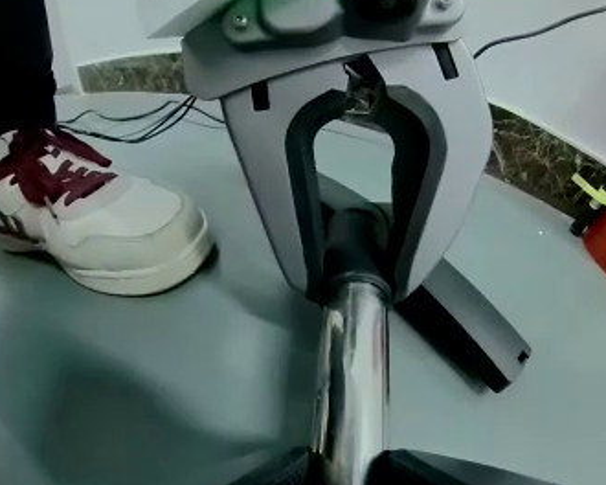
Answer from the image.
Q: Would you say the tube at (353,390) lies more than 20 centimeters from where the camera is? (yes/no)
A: no
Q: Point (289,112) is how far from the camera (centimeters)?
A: I'd say 10.9 centimeters.
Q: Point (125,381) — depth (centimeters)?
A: About 15.7 centimeters.
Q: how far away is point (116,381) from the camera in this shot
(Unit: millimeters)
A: It's about 156 millimeters away.
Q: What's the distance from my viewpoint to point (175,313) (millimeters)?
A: Maybe 197 millimeters.
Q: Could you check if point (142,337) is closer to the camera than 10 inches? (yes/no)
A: yes
